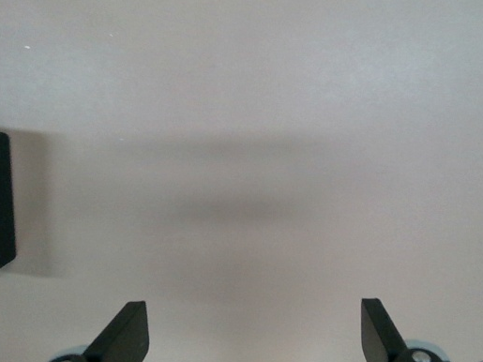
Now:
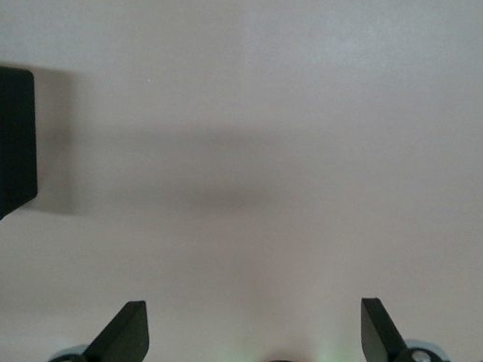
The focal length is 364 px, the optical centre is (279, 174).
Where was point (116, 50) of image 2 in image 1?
[88, 109]
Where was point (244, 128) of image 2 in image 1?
[220, 186]
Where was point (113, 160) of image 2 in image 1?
[89, 221]
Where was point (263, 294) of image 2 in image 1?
[250, 360]
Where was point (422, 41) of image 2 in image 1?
[408, 87]
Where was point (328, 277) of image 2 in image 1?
[320, 343]
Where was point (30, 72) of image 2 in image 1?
[6, 134]
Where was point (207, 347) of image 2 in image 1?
out of view
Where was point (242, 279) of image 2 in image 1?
[227, 345]
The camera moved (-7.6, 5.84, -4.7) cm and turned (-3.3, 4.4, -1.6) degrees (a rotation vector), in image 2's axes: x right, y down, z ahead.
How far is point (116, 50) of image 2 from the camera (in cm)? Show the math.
Match in image 1: (88, 109)
Lens distortion: small
Corrected for the turn = (88, 109) rotated by (3.3, -4.4, 1.6) degrees = (50, 78)
Shift in x = 50 - 116 = -66 px
Pixels from centre = 50 - 279 = -229 px
Depth = (focal length * move right - pixels from centre * move ahead) / shift = (364 * (-7.6) - (-229) * (-4.7)) / (-66) = (-2766.4 - 1076.3) / (-66) = -3842.7 / (-66) = 58.2 cm
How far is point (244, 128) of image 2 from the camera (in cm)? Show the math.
Match in image 1: (220, 186)
Lens distortion: small
Corrected for the turn = (220, 186) rotated by (3.3, -4.4, 1.6) degrees = (191, 163)
Shift in x = 191 - 244 = -53 px
Pixels from centre = 191 - 279 = -88 px
Depth = (focal length * move right - pixels from centre * move ahead) / shift = (364 * (-7.6) - (-88) * (-4.7)) / (-53) = (-2766.4 - 413.6) / (-53) = -3180 / (-53) = 60.0 cm
